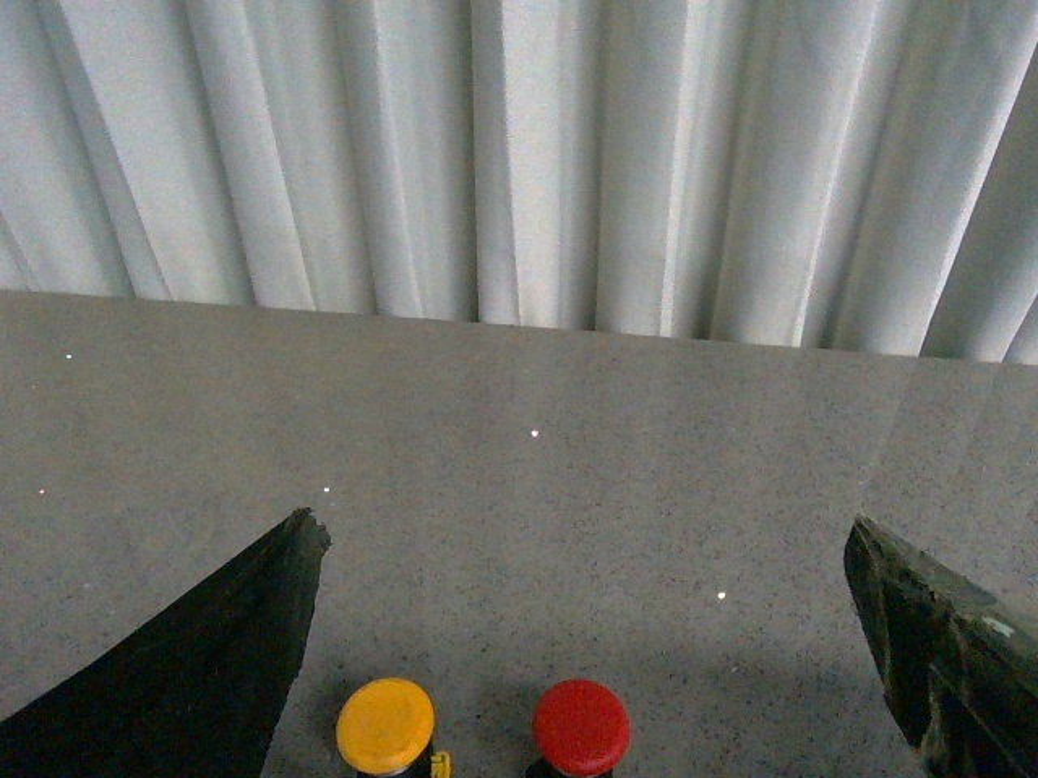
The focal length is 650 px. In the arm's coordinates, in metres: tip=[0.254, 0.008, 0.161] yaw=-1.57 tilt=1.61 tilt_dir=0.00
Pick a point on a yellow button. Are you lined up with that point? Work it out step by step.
Yellow button: pixel (385, 725)
Spot straight below the gripper: below the picture
Gap right in the picture ~ -0.056 m
Gap up in the picture ~ 0.081 m
Picture right, in the arm's axes = (cos(yaw), sin(yaw)) = (cos(-1.57), sin(-1.57)) = (0.001, -1.000)
Picture up, in the arm's axes = (-sin(yaw), cos(yaw)) = (1.000, 0.001)
Move = gap right * picture right + gap up * picture up = -0.056 * (0.001, -1.000) + 0.081 * (1.000, 0.001) = (0.081, 0.056) m
Goal = tip + move = (0.254, 0.008) + (0.081, 0.056) = (0.335, 0.064) m
Length of the move = sqrt(0.081**2 + 0.056**2) = 0.098 m
Lined up (within 0.02 m)? 0.098 >= 0.02, so no
